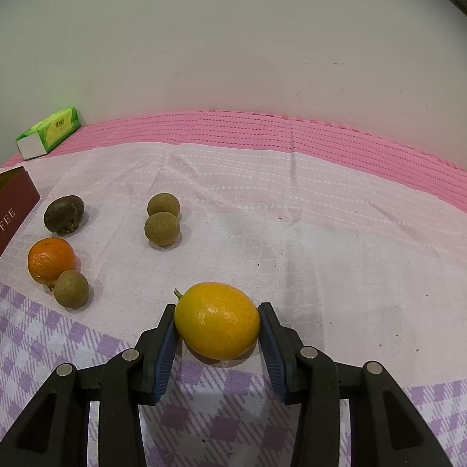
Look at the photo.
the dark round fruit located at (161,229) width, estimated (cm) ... 2.5
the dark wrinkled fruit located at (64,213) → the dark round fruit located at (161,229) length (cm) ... 9.5
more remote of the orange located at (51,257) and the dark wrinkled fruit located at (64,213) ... dark wrinkled fruit
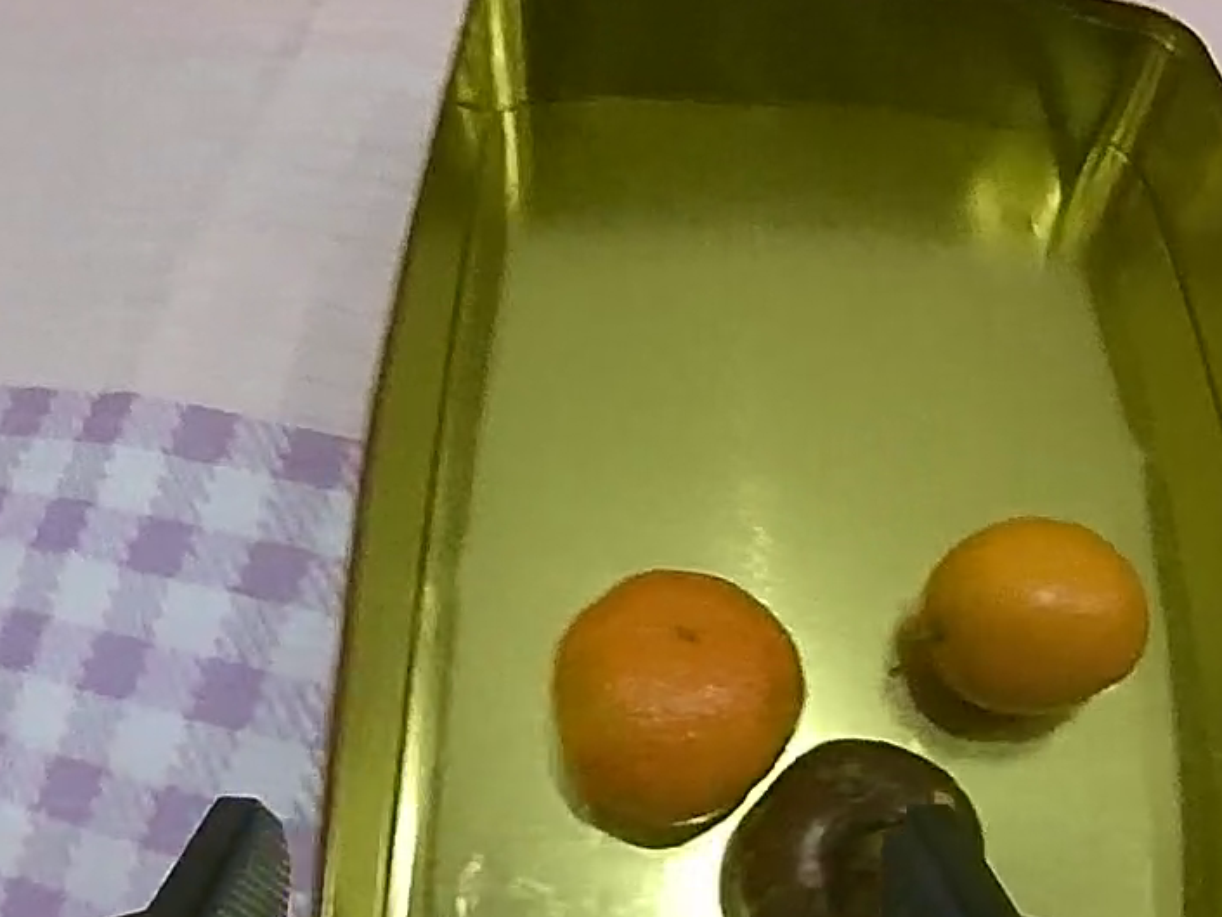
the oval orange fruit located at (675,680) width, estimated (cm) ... 4.3
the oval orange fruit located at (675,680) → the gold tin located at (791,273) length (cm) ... 11.4
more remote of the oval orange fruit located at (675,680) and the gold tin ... gold tin
